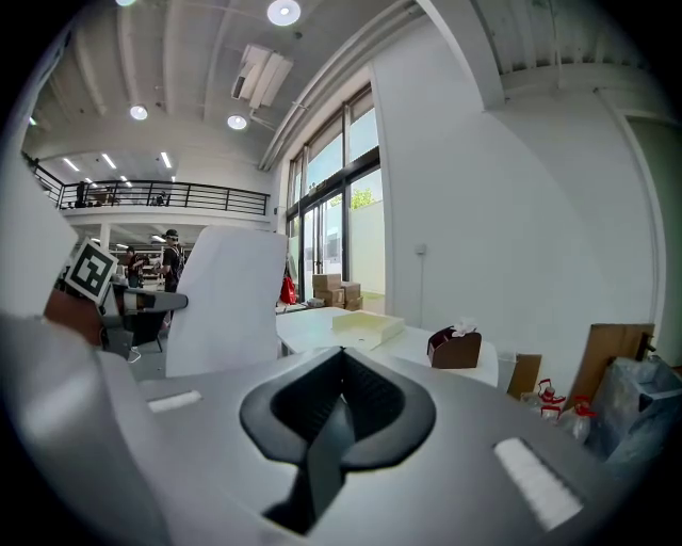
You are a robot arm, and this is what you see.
[request] How far is the spot located at column 218, row 300 from me, looking through this camera, in meters? Round it. Format: JSON
[reply] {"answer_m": 0.24}
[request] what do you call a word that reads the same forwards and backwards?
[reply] a palindrome
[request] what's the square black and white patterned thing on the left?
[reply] It's a fiducial marker tag.
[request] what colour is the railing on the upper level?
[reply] black
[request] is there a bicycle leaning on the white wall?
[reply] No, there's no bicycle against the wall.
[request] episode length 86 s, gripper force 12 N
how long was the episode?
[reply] The episode was 86 s long.
